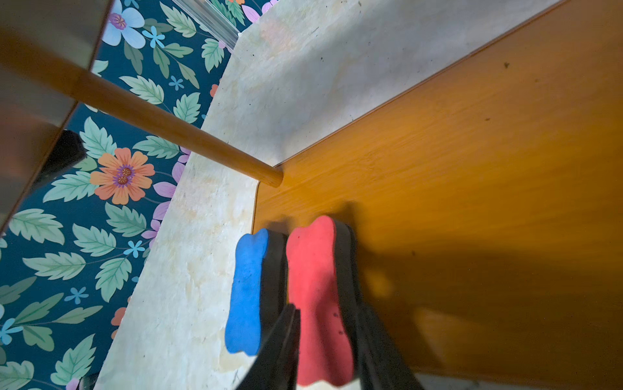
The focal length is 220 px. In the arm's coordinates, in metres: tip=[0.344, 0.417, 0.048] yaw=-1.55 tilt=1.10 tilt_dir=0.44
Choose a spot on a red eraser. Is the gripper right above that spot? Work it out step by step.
Red eraser: at (317, 270)
Where the gripper would land: (327, 314)
Offset right in the picture ≈ -0.007 m
Offset up in the picture ≈ 0.018 m
Picture right, in the arm's axes = (cos(yaw), sin(yaw)) = (cos(-1.55), sin(-1.55)) = (0.021, -1.000)
Picture up, in the arm's axes = (-sin(yaw), cos(yaw)) = (1.000, 0.021)
Move = offset right × picture right + offset up × picture up = -0.007 × (0.021, -1.000) + 0.018 × (1.000, 0.021) = (0.018, 0.007) m
Target = tip + move = (0.344, 0.417) + (0.018, 0.007) = (0.362, 0.424) m
Distance to move = √(0.018² + 0.007²) = 0.019 m
Lined up (within 0.02 m)? 0.019 < 0.02, so yes
